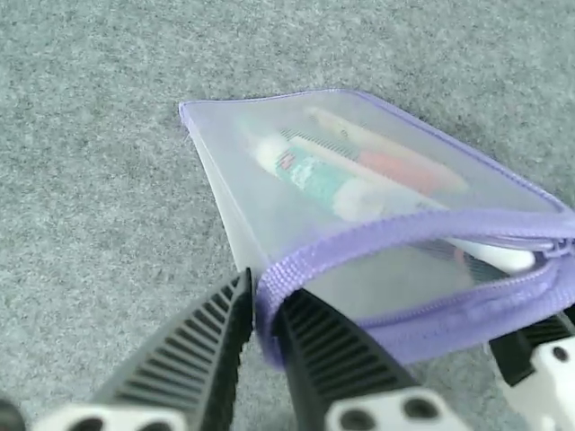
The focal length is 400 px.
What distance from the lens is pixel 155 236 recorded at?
0.281 metres

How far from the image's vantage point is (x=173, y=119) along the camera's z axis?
0.288 metres

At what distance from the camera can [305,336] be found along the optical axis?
10.1cm

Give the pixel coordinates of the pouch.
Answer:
(359, 206)

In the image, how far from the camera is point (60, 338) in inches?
10.67

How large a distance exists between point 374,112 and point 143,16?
17.9 cm

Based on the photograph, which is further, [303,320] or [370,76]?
[370,76]

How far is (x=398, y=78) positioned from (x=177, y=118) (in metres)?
0.165

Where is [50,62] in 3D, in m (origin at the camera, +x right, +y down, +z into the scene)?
(-0.165, -0.108, 0.285)

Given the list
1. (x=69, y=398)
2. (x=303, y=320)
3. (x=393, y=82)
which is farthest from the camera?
(x=393, y=82)

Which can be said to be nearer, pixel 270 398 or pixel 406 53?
pixel 270 398

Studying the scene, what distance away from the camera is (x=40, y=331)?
0.888 ft

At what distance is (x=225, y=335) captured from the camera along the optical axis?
0.101 m

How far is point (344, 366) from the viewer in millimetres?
89

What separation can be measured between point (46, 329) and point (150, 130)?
0.151 meters

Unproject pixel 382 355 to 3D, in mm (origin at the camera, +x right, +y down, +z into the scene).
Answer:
(22, 31, 91)

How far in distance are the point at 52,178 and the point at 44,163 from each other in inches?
0.45

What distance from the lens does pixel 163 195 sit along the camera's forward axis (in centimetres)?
28.4
